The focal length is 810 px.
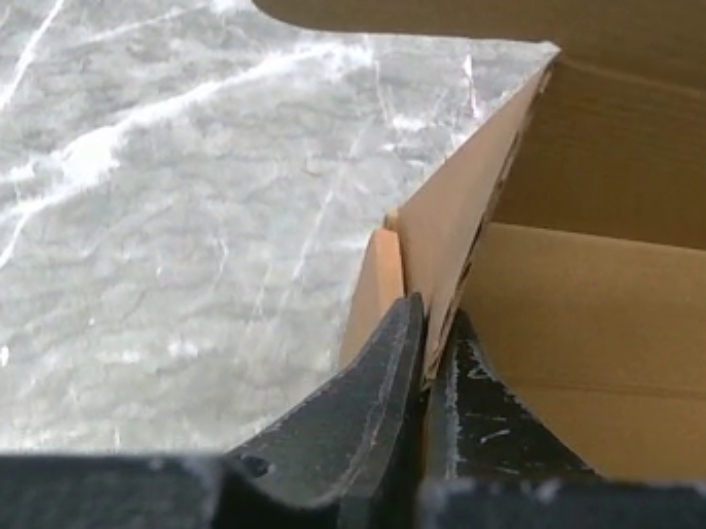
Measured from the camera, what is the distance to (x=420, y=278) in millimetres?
153

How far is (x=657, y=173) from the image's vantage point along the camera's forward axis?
0.152 meters

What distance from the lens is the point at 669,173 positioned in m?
0.152

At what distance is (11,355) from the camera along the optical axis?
201 millimetres

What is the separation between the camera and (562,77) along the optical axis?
0.392ft

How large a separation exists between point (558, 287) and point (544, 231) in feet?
0.060

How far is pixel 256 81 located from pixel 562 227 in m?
0.112

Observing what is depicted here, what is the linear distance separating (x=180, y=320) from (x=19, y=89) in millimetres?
80

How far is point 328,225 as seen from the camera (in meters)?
0.233

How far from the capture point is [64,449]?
19.5cm

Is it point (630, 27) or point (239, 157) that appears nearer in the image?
point (630, 27)

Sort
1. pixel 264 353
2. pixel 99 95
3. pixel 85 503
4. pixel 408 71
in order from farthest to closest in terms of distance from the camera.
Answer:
pixel 408 71 > pixel 99 95 > pixel 264 353 > pixel 85 503

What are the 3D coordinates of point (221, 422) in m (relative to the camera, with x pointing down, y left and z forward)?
(0.038, 0.031, 0.204)

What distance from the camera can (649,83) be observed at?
0.116 m

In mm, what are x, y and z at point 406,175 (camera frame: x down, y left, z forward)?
(-27, -17, 246)

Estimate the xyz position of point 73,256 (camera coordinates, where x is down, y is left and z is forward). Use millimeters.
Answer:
(-2, 70, 214)

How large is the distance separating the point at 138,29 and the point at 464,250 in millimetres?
161

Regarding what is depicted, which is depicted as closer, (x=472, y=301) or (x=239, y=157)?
(x=472, y=301)

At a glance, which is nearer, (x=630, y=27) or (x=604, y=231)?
(x=630, y=27)

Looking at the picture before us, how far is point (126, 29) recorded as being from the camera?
9.72 inches

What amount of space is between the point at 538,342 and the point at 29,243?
0.130 m

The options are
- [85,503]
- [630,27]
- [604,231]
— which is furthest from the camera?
[604,231]

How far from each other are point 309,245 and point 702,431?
4.77 inches
